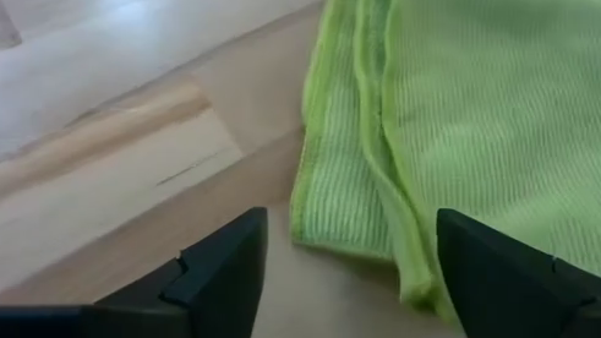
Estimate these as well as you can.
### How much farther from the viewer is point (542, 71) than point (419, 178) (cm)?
2.1cm.

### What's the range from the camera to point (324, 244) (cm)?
12.8cm.

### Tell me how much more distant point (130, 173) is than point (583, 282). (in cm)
7.8cm.

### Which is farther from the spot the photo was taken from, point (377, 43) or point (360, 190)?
Point (377, 43).

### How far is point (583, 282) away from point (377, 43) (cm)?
11.3cm.

